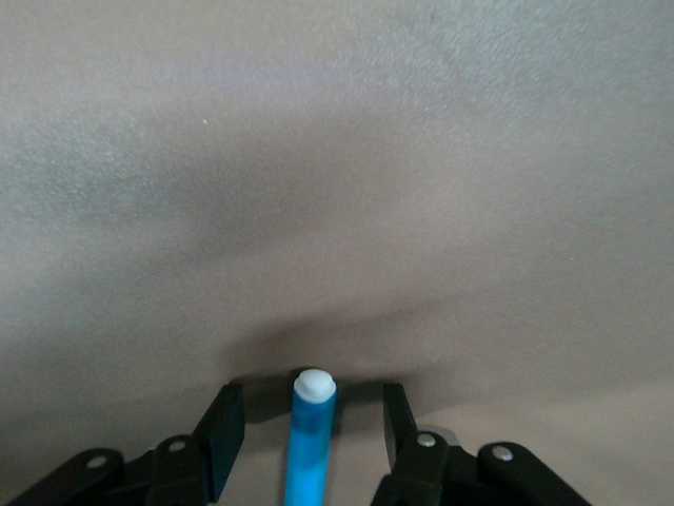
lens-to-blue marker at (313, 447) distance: 5.7 inches
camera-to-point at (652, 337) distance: 5.9 inches
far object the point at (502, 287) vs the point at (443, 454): The point at (502, 287)
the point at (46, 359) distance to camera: 5.9 inches
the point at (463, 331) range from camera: 5.8 inches
